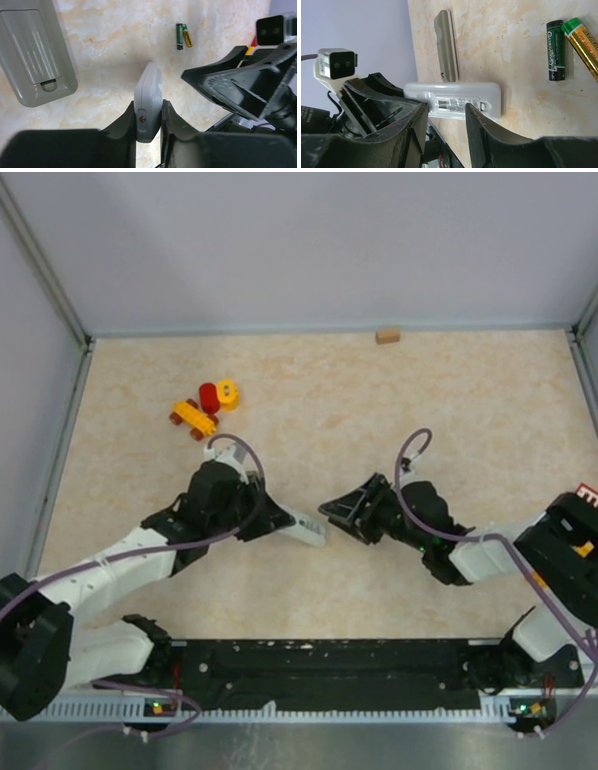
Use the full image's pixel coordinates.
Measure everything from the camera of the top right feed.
Fingertips to the gold-orange battery at (585, 43): how far?
[A] 11 cm
[B] 21 cm
Answer: [A] 11 cm
Fingertips to the green-black battery at (556, 51): how far?
[A] 10 cm
[B] 19 cm
Answer: [A] 10 cm
